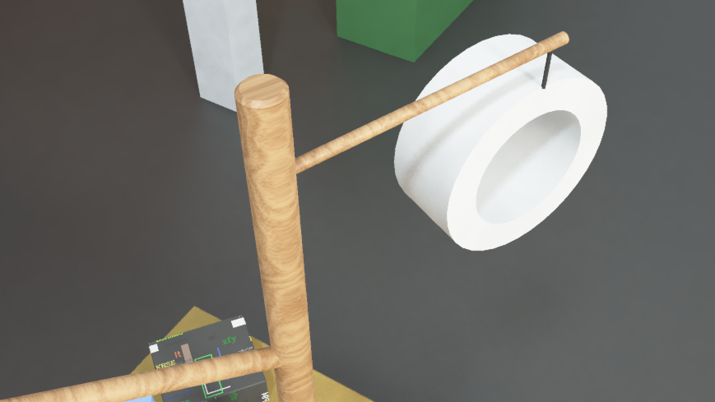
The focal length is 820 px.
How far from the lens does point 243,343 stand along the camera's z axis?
0.682 metres

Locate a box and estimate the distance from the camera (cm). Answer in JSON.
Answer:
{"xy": [205, 348], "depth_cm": 67.9}

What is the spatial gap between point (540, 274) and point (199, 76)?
0.965 metres

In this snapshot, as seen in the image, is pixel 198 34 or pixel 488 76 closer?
pixel 488 76

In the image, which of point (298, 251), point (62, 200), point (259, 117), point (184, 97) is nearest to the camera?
point (259, 117)

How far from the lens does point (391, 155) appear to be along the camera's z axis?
192.9 centimetres

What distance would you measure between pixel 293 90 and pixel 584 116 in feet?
5.586

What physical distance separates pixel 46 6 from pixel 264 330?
4.519 feet

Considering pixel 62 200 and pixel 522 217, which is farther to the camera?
pixel 62 200

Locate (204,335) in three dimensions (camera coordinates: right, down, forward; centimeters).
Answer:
(-12.9, 11.4, 68.8)

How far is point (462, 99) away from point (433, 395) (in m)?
1.131

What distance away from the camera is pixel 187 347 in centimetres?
68.0

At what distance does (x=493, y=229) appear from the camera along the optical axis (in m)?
0.469

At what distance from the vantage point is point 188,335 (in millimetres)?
689

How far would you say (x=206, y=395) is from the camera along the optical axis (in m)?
0.648

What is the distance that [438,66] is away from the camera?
2179mm

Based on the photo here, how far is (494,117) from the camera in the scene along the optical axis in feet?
1.334

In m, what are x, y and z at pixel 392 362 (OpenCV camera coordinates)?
(0.066, 0.300, 1.524)
